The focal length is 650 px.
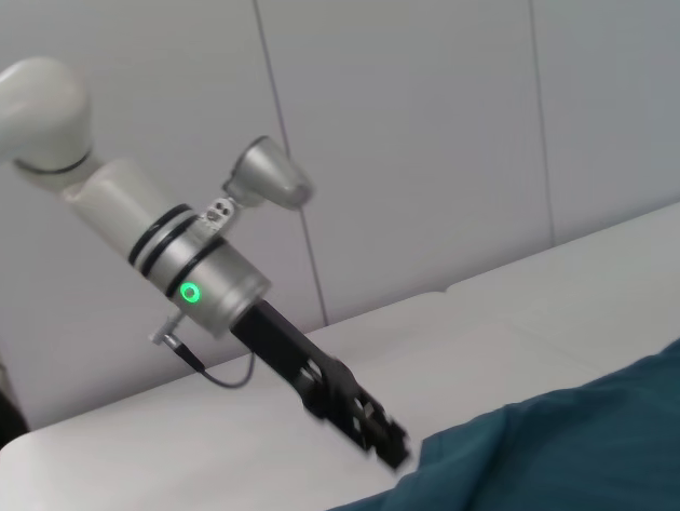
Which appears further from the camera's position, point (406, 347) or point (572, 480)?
point (406, 347)

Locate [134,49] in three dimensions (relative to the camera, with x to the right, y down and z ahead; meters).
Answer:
(-0.231, -0.232, 0.746)

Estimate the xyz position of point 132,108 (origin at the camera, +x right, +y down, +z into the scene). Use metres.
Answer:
(-0.239, -0.169, 0.762)

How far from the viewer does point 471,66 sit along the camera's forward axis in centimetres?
90.7

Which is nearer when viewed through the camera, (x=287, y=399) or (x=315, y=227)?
(x=287, y=399)

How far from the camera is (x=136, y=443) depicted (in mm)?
717

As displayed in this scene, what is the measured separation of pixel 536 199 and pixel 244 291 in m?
0.650

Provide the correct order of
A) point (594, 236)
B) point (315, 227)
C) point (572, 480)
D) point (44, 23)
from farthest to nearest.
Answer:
point (594, 236)
point (315, 227)
point (44, 23)
point (572, 480)

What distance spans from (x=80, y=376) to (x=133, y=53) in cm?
39.9

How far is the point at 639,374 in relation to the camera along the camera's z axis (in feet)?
2.089

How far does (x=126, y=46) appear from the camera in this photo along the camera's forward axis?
0.742m

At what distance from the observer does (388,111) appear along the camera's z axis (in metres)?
0.880

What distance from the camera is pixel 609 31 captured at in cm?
97.5

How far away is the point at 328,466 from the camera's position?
1.984 feet

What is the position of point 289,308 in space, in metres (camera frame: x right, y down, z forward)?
(-0.070, 0.073, 0.905)

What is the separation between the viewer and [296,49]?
81.1 centimetres

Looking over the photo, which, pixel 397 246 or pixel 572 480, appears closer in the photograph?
pixel 572 480

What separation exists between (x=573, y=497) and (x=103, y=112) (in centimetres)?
61.9

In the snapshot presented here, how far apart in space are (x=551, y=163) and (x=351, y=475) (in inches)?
24.66

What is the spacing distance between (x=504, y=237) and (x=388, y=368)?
361mm

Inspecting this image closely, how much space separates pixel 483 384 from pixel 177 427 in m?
0.338

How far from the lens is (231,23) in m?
0.776

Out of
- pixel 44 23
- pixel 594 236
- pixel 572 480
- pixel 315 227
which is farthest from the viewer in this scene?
pixel 594 236
